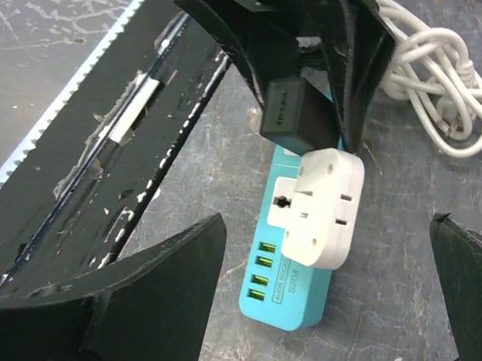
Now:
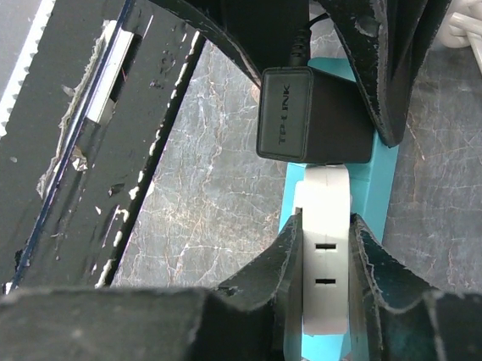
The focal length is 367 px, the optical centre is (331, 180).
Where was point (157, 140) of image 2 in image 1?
[167, 156]
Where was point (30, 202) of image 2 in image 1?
[44, 202]
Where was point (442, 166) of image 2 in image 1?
[395, 179]
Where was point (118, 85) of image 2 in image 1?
[140, 117]
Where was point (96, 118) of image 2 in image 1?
[118, 139]
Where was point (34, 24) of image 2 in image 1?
[78, 71]
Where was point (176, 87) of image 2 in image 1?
[189, 119]
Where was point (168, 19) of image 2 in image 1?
[189, 72]
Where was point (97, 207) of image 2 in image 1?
[106, 208]
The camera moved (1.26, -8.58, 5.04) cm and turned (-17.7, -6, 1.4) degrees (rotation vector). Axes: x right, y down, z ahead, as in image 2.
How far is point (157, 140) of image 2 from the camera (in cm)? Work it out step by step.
Same point in image 1: (167, 156)
Lens distortion: small
With the camera's turn undone = (167, 156) rotated by (17.7, 6, -1.4) degrees = (200, 43)
Parallax in y = 43 − 140 = -97 px
Pixels from centre = 43 − 180 = -137 px
Depth = (focal length × move down − pixels from centre × move ahead) ÷ parallax = (367 × (-8.58) − (-137) × 5.04) ÷ (-97) = (-3148.86 − (-690.48)) ÷ (-97) = -2458.38 ÷ (-97) = 25.3 cm
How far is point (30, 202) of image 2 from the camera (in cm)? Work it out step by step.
Same point in image 1: (44, 202)
Lens distortion: small
With the camera's turn undone = (44, 202) rotated by (17.7, 6, -1.4) degrees = (94, 96)
Parallax in y = 96 − 202 = -106 px
Pixels from centre = 96 − 180 = -84 px
Depth = (focal length × move down − pixels from centre × move ahead) ÷ parallax = (367 × (-8.58) − (-84) × 5.04) ÷ (-106) = (-3148.86 − (-423.36)) ÷ (-106) = -2725.5 ÷ (-106) = 25.7 cm
